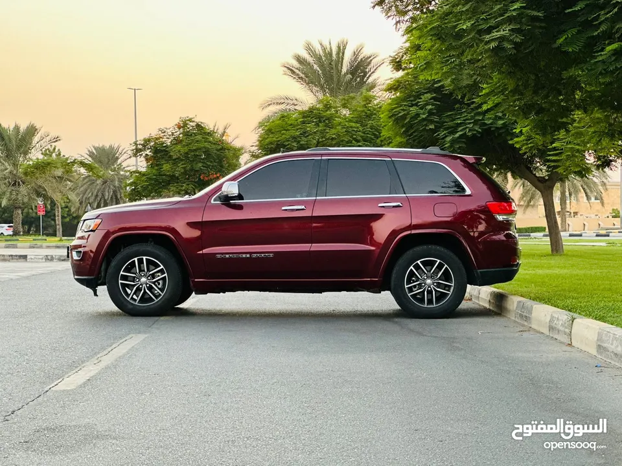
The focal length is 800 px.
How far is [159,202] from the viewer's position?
9891 millimetres

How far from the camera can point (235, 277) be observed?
31.4ft

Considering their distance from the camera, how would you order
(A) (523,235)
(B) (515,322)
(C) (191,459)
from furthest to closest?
(A) (523,235), (B) (515,322), (C) (191,459)

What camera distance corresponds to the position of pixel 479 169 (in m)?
9.73

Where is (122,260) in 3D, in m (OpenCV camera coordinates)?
(-2.28, 0.33, 9.73)

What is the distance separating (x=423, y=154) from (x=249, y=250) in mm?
2429

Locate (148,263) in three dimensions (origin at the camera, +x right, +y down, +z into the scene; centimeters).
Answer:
(-198, 37, 977)

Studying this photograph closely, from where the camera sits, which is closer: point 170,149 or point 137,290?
point 137,290

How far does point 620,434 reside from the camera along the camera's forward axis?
4.53 metres

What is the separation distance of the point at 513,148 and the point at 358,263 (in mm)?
14664

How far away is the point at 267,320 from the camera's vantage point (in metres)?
9.59

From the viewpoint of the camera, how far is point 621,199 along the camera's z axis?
61594 millimetres

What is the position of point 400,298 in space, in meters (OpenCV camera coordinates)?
(1.05, 0.78, 9.49)

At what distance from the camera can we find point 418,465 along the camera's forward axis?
3979mm

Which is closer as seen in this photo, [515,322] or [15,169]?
[515,322]

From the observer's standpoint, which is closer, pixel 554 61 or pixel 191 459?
pixel 191 459

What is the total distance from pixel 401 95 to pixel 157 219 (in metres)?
12.8

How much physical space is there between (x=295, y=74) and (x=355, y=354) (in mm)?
39503

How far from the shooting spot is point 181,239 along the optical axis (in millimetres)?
9609

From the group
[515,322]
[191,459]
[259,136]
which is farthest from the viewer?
[259,136]

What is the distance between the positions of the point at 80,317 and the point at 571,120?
8.52m

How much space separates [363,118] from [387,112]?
17.3 meters

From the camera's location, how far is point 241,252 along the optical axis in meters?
9.48
